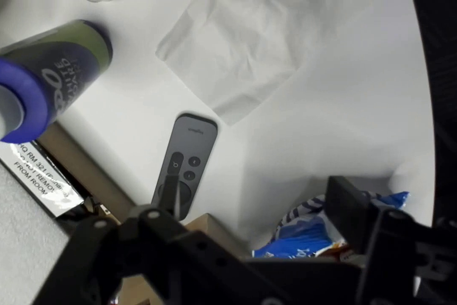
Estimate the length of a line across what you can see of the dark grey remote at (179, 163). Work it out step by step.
Actual span ~ 4.6 cm
Opposite edges: (164, 158), (202, 172)
Span in the image = sqrt((202 - 164)**2 + (172 - 158)**2) = 40 px
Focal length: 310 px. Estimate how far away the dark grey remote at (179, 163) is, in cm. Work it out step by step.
Distance from the camera = focal length * actual span / span in the image = 310 * 4.6 / 40 = 35.6 cm
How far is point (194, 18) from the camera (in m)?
0.273
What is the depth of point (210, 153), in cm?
34.5
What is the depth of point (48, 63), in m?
0.189
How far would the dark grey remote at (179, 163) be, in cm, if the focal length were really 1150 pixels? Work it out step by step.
Distance from the camera = focal length * actual span / span in the image = 1150 * 4.6 / 40 = 132.2 cm
